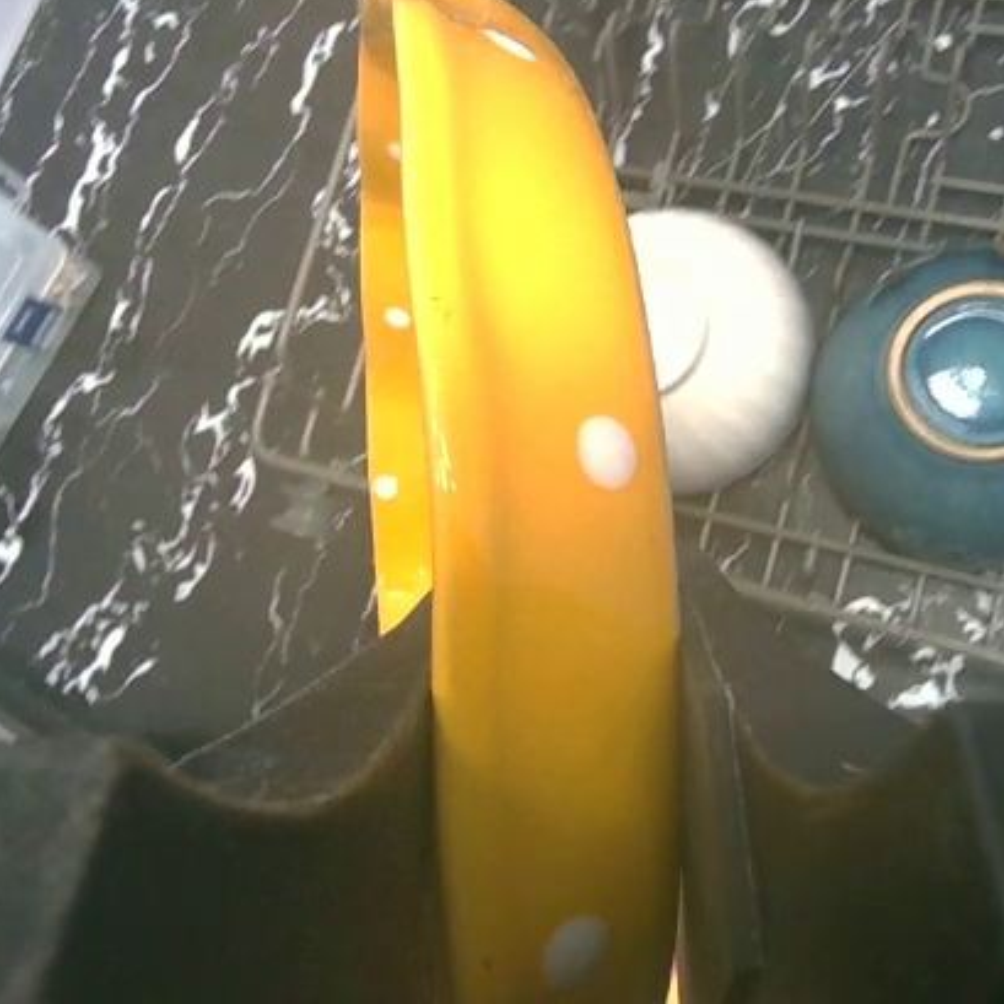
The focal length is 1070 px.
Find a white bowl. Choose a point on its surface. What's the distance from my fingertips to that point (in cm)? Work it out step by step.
Where the fingertips would meet: pixel (582, 562), depth ≈ 14.9 cm
White bowl: pixel (727, 317), depth ≈ 39.2 cm
Forward = object depth - fingertip depth = 39.2 - 14.9 = 24.3 cm
Right of the fingertips ≈ 5.0 cm
Down from the fingertips ≈ -5.9 cm
Total distance = √(forward² + right² + down²) = √(24.3² + 5.0² + (-5.9)²) = 25.5 cm
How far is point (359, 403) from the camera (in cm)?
51.0
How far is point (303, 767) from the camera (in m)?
0.072
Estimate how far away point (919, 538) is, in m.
0.376
